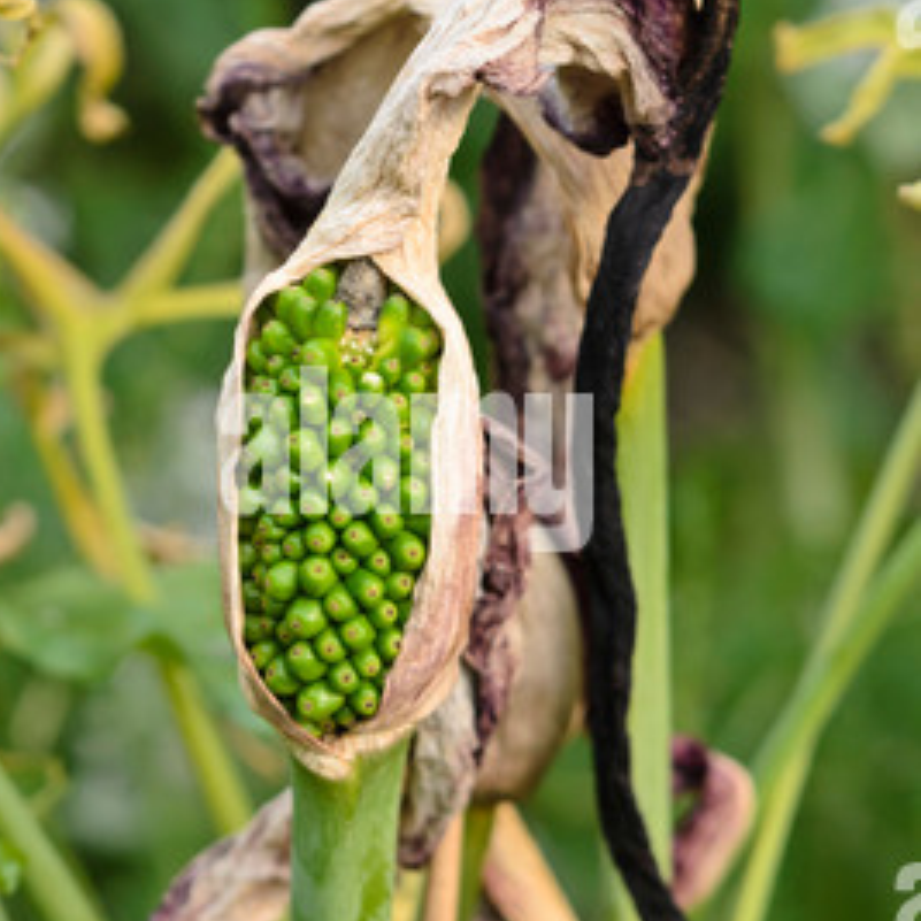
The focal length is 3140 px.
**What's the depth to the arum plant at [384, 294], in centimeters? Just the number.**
52.6

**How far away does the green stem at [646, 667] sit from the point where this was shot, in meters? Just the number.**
0.618

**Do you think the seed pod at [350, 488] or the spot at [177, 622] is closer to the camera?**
seed pod at [350, 488]

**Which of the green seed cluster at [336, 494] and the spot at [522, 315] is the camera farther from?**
spot at [522, 315]

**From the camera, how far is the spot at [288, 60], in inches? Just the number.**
23.9

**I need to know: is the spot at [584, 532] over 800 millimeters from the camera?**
No

